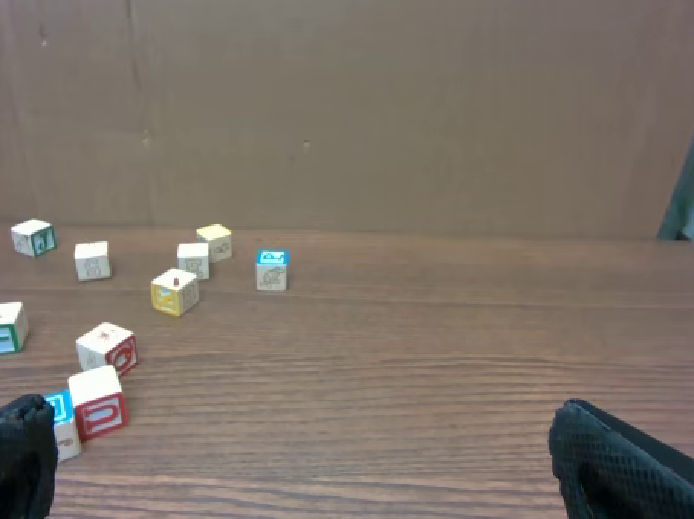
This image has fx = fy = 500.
Question: Which side edge of the image is the blue-edged cube seen at column 274, row 258 not nearer to than the red-lettered cube seen at column 94, row 386, left or right?
Answer: left

Question: In the OpenGL convention, where the camera looks down the negative z axis, which object has the more negative z value, the blue-edged cube seen at column 274, row 258 or the red-lettered cube seen at column 94, row 386?
Answer: the blue-edged cube

Question: If you removed whichever of the blue-edged cube seen at column 274, row 258 or the red-lettered cube seen at column 94, row 386 is further right in the image, which would remain?
Answer: the red-lettered cube

